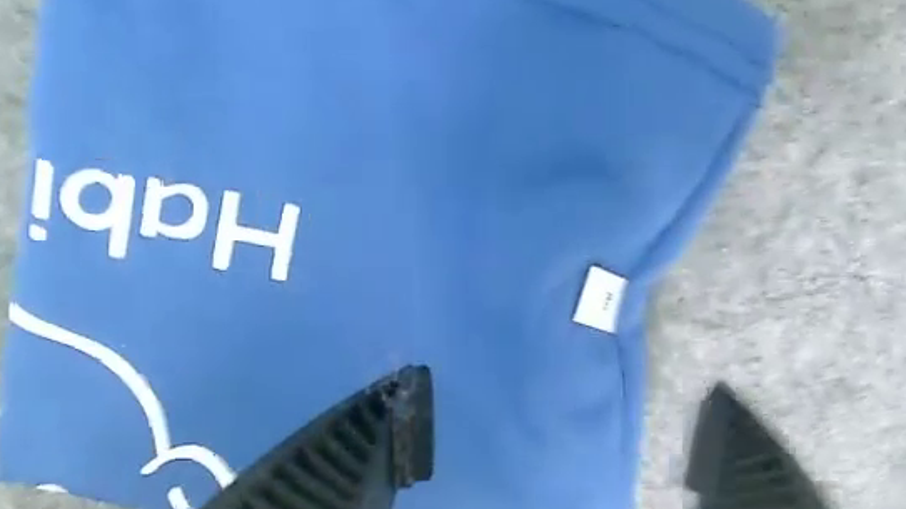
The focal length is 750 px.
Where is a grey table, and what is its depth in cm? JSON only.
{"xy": [868, 199], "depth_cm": 20.8}
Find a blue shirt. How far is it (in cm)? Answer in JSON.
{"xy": [354, 169], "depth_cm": 17.0}
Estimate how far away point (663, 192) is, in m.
0.172
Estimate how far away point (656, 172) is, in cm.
17.0
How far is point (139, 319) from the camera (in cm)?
17.4
